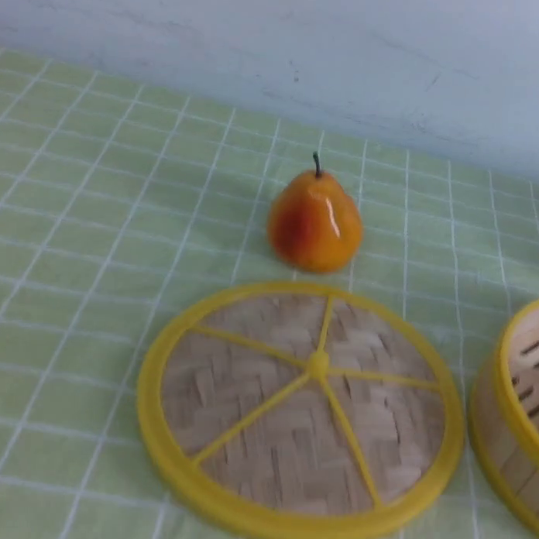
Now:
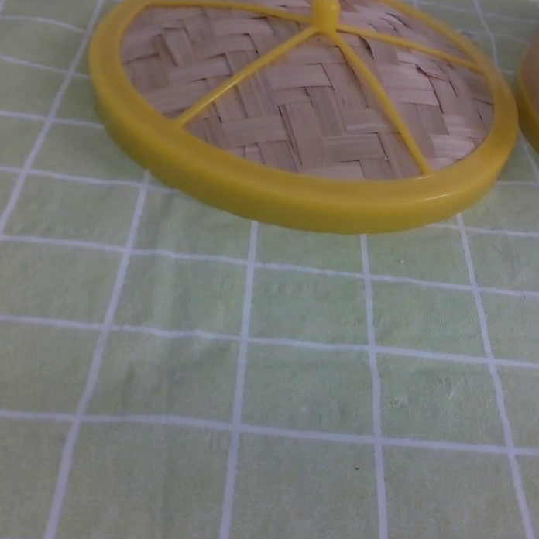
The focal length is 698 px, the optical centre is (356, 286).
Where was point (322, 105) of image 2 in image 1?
[304, 445]
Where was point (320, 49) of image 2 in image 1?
[310, 392]
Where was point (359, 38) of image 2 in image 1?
[343, 379]
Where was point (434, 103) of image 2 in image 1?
[393, 436]
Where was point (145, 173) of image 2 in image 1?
[166, 493]
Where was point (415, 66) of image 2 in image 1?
[384, 400]
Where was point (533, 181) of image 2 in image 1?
[468, 497]
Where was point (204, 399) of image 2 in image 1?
out of view
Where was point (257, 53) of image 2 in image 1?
[262, 398]
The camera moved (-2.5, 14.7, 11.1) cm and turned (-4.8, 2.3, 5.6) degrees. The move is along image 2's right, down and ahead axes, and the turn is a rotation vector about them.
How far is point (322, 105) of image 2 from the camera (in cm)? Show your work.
Match in image 1: (304, 445)
Lens distortion: small
Without the rotation = (304, 445) rotated by (4.8, -2.3, -5.6) degrees = (290, 391)
Disparity in y = 391 - 105 = 286 px
Pixels from centre = 391 - 286 = 105 px
Depth = (focal length × move down - pixels from centre × move ahead) / disparity = (698 × 14.7 - 105 × 11.1) / 286 = (10260.6 - 1165.5) / 286 = 9095.1 / 286 = 31.8 cm
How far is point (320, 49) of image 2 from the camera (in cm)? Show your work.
Match in image 1: (310, 392)
Lens distortion: small
Without the rotation = (310, 392) rotated by (4.8, -2.3, -5.6) degrees = (290, 338)
Disparity in y = 338 - 49 = 289 px
Pixels from centre = 338 - 286 = 52 px
Depth = (focal length × move down - pixels from centre × move ahead) / disparity = (698 × 14.7 - 52 × 11.1) / 289 = (10260.6 - 577.2) / 289 = 9683.4 / 289 = 33.5 cm
